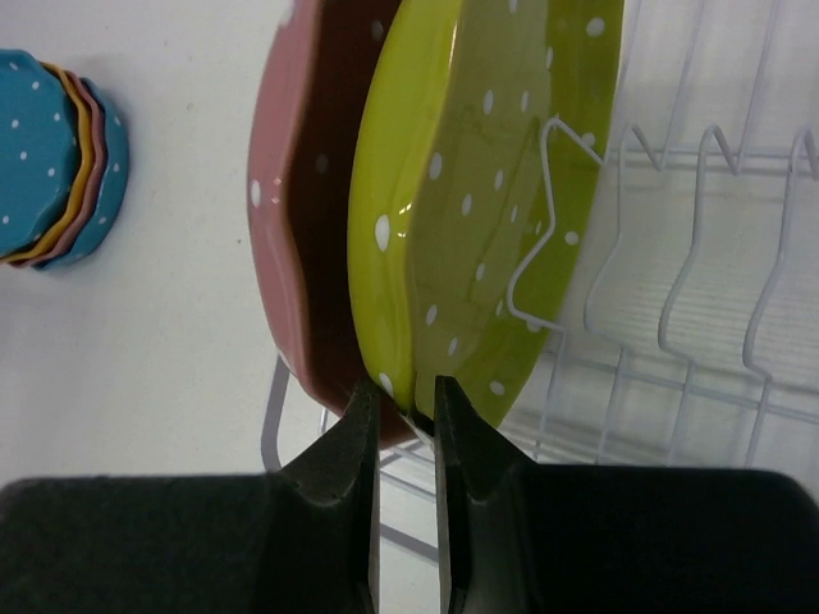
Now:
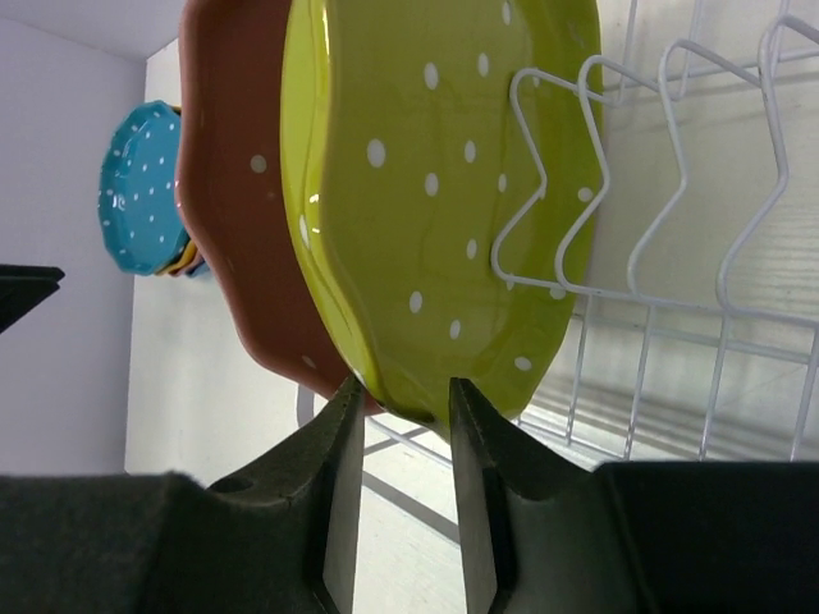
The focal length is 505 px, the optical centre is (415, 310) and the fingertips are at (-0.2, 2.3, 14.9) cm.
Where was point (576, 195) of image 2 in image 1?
[564, 237]
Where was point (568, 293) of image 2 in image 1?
[543, 328]
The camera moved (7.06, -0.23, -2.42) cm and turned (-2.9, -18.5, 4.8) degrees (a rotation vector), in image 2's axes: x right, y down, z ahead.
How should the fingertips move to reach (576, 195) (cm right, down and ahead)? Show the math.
Match in image 1: (564, 237)
Lens distortion: small
Corrected for the turn = (564, 237) rotated by (2.9, 18.5, -4.8) degrees = (761, 174)
Disparity in x = 761 - 576 = 185 px
Pixels from centre = 761 - 415 = 346 px
Depth = (focal length · move right - pixels from centre · move ahead) / disparity = (505 · 7.06 - 346 · (-2.42)) / 185 = (3565.3 - (-837.32)) / 185 = 4402.62 / 185 = 23.8 cm
Right of the camera = (x - centre x) · depth / focal length = (576 - 415) · 23.8 / 505 = 7.6 cm
Down from the camera = (y - centre y) · depth / focal length = (195 - 310) · 23.8 / 505 = -5.4 cm
From the fingertips = (right, down, depth) - fingertips = (7.6, -5.4, 23.8) - (-0.2, 2.3, 14.9) = (7.8, -7.7, 8.9) cm
Is that point where the fingertips would close? no
